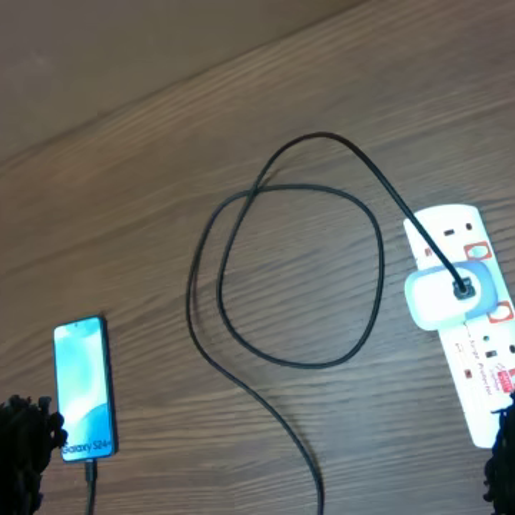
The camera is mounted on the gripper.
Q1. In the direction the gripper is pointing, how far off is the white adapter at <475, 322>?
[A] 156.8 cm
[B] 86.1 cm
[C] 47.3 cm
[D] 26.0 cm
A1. D

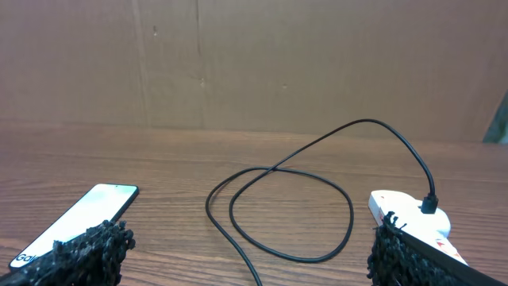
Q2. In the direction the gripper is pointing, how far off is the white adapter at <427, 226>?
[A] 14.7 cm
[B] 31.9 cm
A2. A

